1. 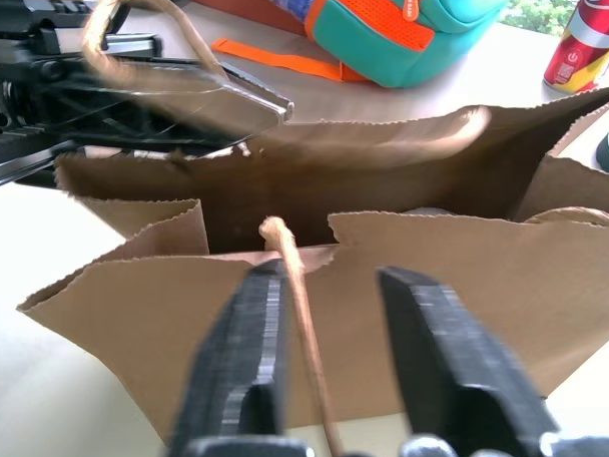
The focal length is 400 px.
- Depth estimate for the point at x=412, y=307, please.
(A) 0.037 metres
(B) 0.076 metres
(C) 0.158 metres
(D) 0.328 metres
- B
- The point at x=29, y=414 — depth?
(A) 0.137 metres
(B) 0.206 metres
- B
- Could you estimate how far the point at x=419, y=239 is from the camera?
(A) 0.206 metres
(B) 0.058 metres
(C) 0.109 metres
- C
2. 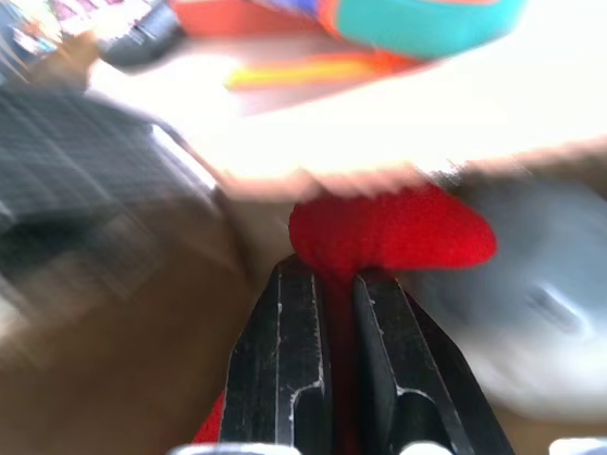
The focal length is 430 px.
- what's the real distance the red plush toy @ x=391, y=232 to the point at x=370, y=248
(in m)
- 0.005 metres
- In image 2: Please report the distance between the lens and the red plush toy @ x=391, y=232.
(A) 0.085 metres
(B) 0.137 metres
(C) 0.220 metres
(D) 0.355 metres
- A
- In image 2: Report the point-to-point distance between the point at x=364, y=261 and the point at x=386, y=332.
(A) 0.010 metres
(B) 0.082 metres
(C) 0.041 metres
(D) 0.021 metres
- D
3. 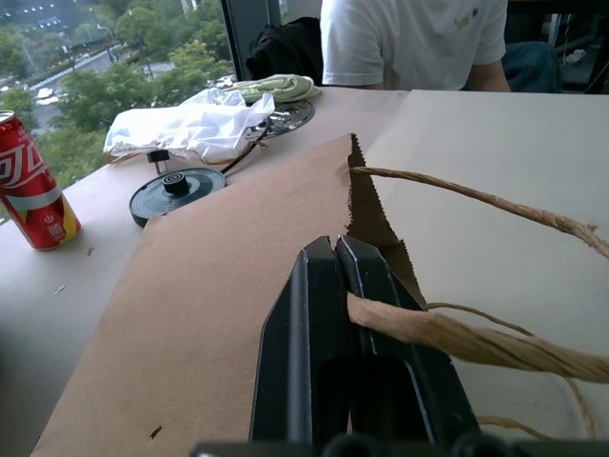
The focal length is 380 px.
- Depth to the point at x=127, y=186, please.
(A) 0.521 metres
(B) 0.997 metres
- A
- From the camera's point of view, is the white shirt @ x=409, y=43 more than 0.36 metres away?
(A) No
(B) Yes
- B
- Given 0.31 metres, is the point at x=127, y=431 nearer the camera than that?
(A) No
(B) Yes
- B
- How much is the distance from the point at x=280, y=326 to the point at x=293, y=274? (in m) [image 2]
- 0.012 metres
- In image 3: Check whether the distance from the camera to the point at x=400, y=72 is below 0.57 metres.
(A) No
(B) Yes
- A
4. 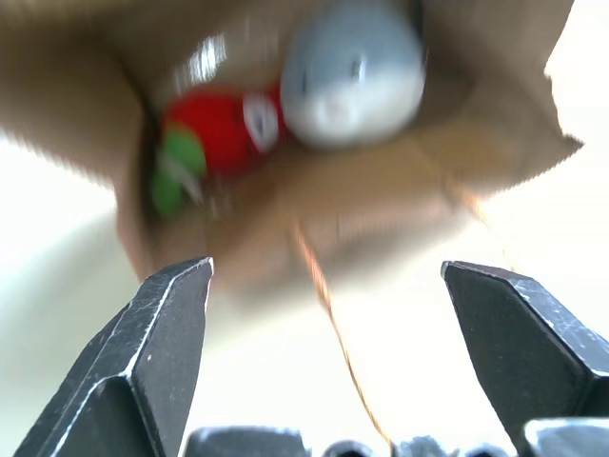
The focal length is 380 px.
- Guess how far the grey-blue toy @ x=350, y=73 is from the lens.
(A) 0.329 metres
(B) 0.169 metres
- B
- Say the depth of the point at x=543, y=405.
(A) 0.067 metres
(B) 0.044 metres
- A
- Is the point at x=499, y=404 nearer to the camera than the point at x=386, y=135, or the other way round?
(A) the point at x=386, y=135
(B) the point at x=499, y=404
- B
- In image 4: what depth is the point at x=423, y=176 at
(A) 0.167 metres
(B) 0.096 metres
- A
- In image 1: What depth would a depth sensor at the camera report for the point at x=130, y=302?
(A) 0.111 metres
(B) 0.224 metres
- A
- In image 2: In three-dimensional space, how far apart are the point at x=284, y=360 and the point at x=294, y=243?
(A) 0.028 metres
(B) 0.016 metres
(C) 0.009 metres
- A
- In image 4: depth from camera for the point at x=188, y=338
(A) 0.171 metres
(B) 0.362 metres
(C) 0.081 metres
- C
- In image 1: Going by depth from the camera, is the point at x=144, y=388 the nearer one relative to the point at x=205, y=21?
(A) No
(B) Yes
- B
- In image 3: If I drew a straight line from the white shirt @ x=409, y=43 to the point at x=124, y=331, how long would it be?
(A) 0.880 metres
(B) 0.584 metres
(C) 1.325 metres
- A
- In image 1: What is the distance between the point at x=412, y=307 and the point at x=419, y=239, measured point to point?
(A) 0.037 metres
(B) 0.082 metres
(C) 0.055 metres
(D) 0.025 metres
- A
